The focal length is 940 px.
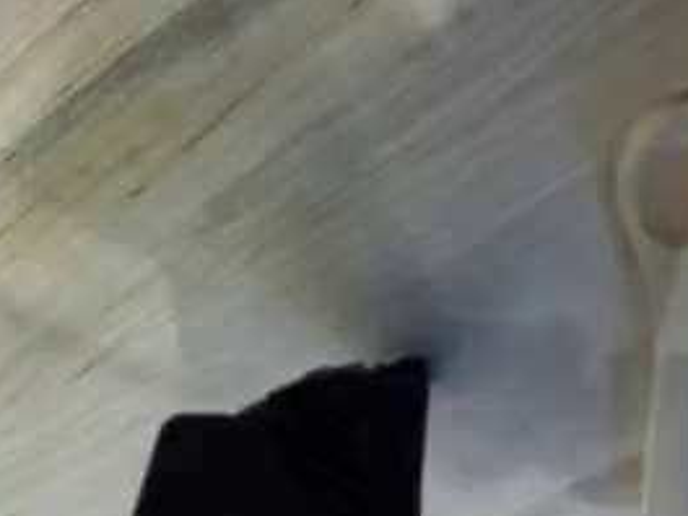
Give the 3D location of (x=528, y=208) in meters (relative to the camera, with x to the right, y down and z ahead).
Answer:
(0.036, -0.010, 0.182)

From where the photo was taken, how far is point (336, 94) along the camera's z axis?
173 mm

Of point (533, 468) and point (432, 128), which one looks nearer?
point (432, 128)

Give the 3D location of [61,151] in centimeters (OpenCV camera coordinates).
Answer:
(-5.2, -2.0, 18.2)

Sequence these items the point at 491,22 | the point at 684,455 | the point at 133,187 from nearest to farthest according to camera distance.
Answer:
the point at 491,22 < the point at 133,187 < the point at 684,455

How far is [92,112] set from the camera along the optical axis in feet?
0.583

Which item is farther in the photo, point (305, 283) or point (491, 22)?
point (305, 283)

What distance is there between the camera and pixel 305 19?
166 mm

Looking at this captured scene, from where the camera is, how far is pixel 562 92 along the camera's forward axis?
17.0cm

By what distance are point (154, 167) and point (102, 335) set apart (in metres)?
0.043

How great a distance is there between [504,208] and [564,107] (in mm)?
23

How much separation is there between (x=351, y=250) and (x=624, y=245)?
54 mm

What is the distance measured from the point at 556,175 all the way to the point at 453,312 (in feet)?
0.121

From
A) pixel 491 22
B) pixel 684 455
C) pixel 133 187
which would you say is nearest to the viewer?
pixel 491 22

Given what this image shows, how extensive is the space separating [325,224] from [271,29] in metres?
0.039

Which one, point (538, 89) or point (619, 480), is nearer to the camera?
point (538, 89)

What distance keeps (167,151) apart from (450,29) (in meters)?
0.057

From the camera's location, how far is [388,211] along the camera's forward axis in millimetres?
184

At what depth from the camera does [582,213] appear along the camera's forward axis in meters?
0.182

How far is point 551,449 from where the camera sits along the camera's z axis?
0.214 m

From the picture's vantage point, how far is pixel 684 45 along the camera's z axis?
16.4 cm

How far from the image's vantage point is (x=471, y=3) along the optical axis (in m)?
0.163

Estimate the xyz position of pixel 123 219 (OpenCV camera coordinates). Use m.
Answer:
(-0.042, -0.007, 0.189)
